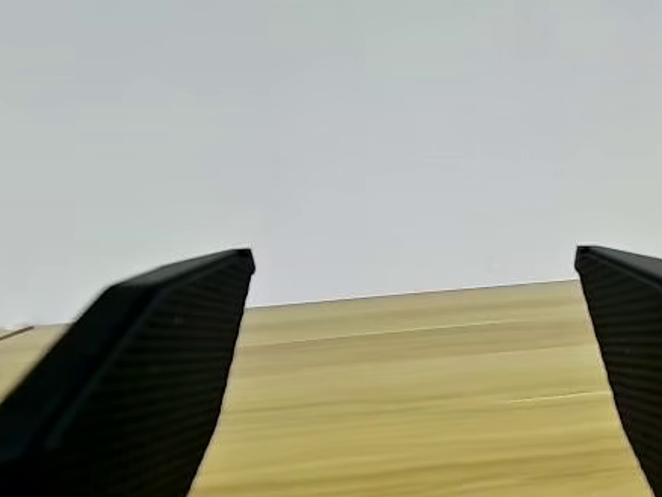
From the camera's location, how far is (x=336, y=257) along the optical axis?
647 mm

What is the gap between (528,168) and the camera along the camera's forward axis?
1.936 ft

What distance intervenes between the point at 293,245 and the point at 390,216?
141 mm

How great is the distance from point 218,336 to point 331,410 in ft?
1.08

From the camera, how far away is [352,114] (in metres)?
0.59

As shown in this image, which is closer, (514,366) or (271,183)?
(514,366)

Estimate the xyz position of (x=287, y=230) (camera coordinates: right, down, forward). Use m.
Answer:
(-0.058, -0.025, 0.639)

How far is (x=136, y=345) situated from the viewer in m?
0.06

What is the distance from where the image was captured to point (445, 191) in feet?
2.01

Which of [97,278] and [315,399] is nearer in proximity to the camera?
[315,399]

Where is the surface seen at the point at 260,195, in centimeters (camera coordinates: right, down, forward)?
(-9.4, -7.2, 62.9)

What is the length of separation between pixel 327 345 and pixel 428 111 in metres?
0.33

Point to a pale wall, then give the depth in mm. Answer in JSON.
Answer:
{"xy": [366, 50], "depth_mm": 571}

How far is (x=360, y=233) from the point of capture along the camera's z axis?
25.05 inches

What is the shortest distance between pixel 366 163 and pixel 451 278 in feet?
0.67

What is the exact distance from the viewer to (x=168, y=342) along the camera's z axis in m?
0.07

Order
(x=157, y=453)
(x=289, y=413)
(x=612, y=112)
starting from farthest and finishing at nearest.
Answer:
(x=612, y=112), (x=289, y=413), (x=157, y=453)

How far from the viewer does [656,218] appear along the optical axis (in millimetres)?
600
